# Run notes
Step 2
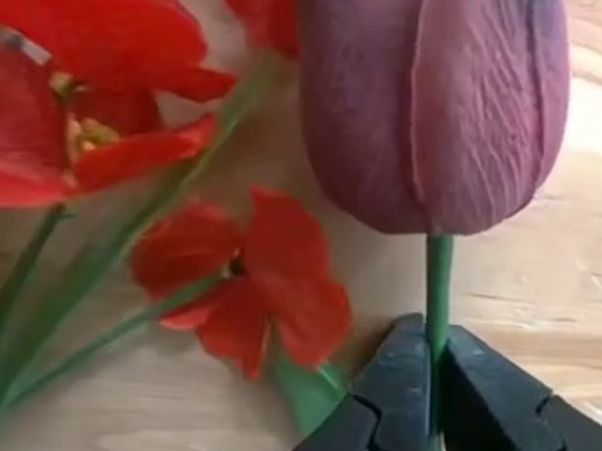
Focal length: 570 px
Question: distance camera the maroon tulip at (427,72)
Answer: Depth: 7.7 cm.

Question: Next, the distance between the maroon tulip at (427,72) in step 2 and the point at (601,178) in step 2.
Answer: roughly 5.4 cm

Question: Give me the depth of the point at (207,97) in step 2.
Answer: It's about 8.8 cm away.

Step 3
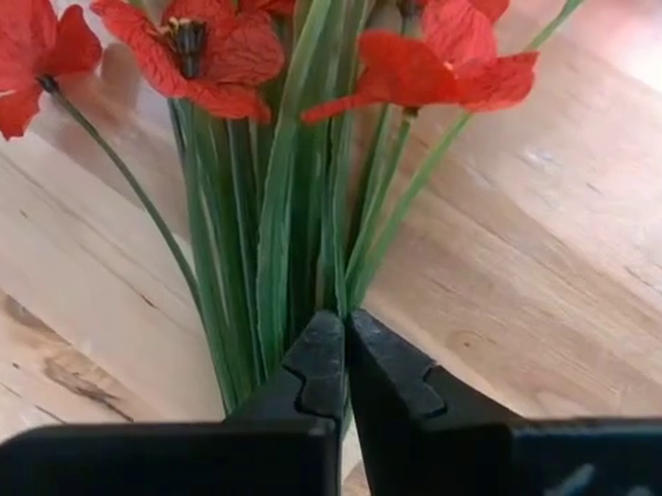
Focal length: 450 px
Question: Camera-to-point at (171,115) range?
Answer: The depth is 9.9 cm.

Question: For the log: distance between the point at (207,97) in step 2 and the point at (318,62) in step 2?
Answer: I'd say 1.8 cm.

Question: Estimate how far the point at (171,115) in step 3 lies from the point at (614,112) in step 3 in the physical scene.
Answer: Best guess: 9.2 cm.

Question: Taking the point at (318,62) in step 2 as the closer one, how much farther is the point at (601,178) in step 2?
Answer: 2.7 cm, approximately.

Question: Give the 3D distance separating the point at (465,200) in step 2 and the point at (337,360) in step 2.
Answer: I'd say 4.1 cm.

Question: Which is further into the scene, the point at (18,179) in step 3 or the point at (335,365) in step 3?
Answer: My answer is the point at (18,179) in step 3.

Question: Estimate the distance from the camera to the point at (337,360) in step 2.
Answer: The camera is 10.5 cm from the point at (337,360) in step 2.

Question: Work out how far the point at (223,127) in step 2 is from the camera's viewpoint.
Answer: About 9.2 cm from the camera.

